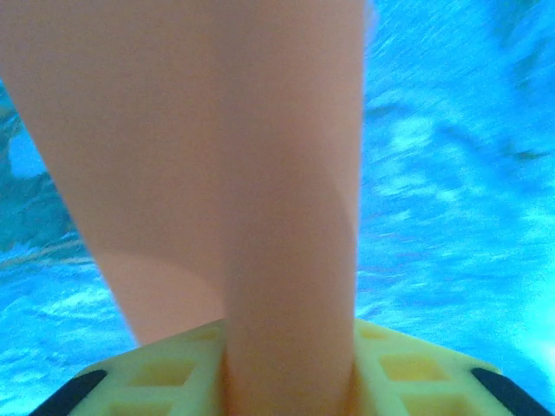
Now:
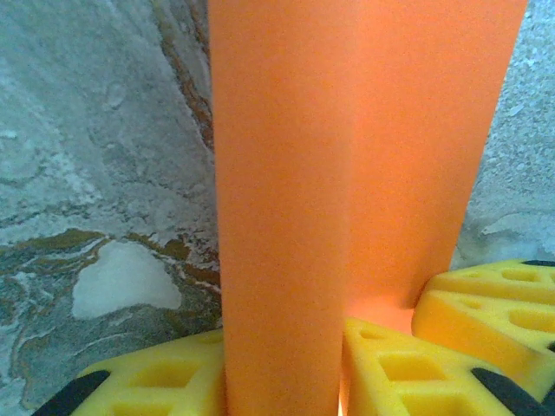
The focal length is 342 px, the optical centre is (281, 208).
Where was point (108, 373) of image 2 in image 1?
on the gripper
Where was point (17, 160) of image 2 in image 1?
out of view
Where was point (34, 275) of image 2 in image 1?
out of view
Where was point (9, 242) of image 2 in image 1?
out of view
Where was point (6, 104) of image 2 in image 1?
out of view
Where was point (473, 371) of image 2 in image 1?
on the gripper
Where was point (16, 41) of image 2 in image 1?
out of view
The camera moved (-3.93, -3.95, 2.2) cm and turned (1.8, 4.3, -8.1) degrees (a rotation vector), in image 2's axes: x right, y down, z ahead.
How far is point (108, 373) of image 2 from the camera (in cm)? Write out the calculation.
Same point in image 1: it moves with the camera, so can't triangulate
Depth ≈ 6.3 cm
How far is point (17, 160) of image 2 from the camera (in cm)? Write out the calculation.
Same point in image 1: out of view, so can't triangulate
Depth ≈ 5.6 cm
